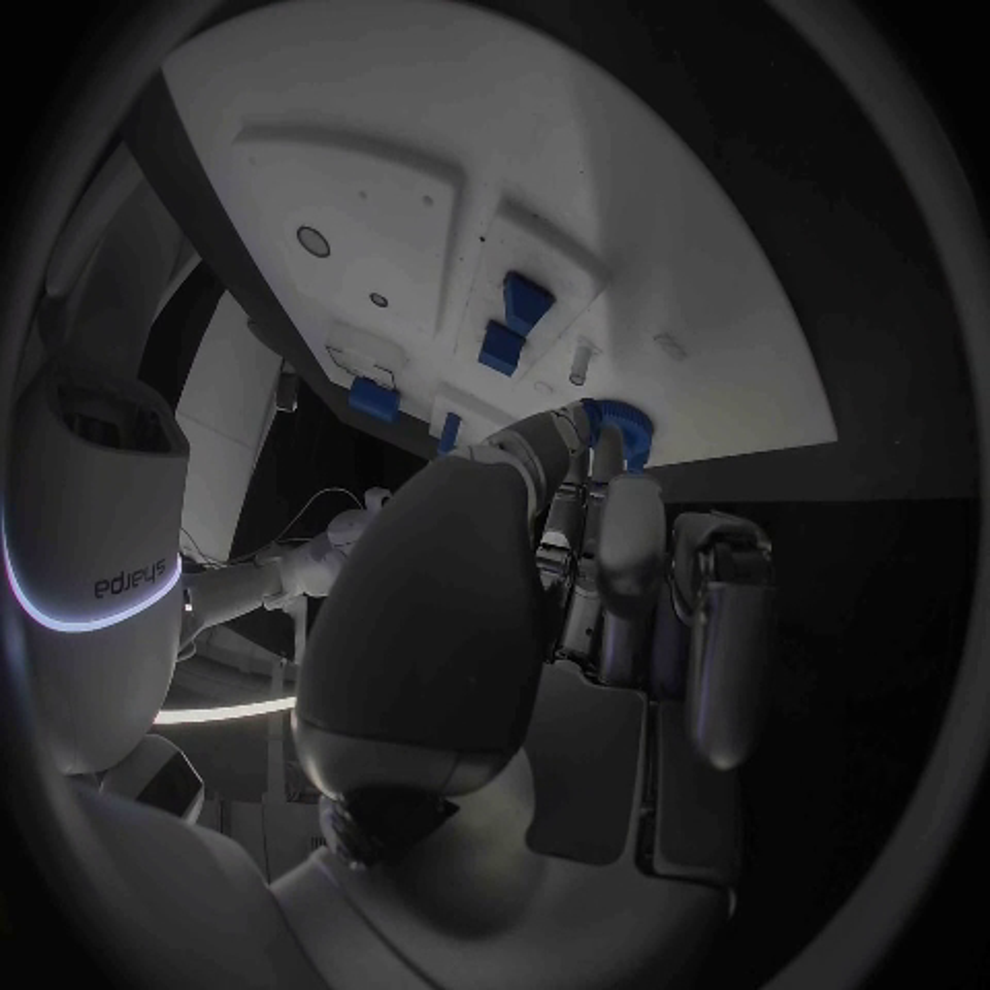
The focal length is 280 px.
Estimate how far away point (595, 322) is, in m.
0.13
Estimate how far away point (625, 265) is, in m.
0.09
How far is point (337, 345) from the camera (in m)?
0.20
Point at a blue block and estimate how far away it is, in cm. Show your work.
Position in the image: (526, 304)
Edge pixels: (504, 289), (538, 318)
Span in the image = √((538 - 504)² + (318 - 289)²) = 45 px
Actual span ≈ 1.8 cm
Distance = focal length · actual span / span in the image = 280 · 1.8 / 45 = 11.2 cm
